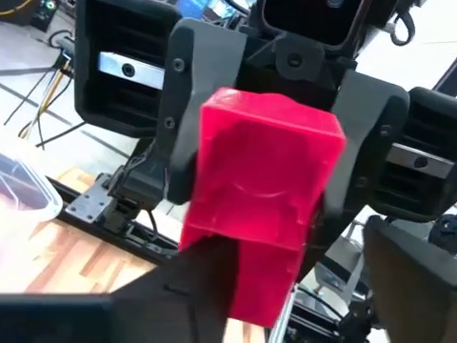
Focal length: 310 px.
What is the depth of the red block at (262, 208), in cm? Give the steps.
Real size ≈ 3.4 cm
Endpoints: (195, 183), (309, 226)
Apparent size = sqrt((309 - 195)^2 + (226 - 183)^2) = 122 px
Distance from the camera = focal length * real size / apparent size = 310 * 3.4 / 122 = 8.6 cm
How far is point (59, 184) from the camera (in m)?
0.607
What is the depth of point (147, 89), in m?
0.148
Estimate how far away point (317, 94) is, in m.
0.142
